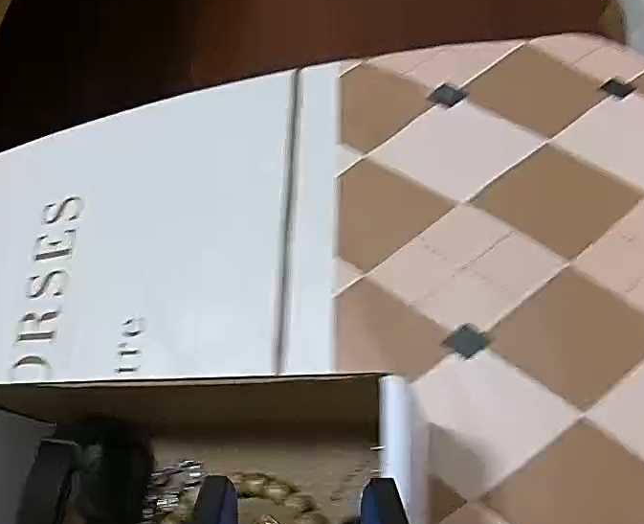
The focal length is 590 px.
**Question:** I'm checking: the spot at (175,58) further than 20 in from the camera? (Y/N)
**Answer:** Y.

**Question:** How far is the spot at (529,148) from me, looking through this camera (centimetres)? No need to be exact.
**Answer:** 25 cm.

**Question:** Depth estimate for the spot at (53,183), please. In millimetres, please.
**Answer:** 328 mm.

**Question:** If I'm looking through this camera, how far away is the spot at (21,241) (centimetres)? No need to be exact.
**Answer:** 32 cm.

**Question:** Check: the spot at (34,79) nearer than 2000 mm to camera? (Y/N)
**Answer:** Y.

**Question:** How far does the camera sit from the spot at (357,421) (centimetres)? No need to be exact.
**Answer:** 20 cm.

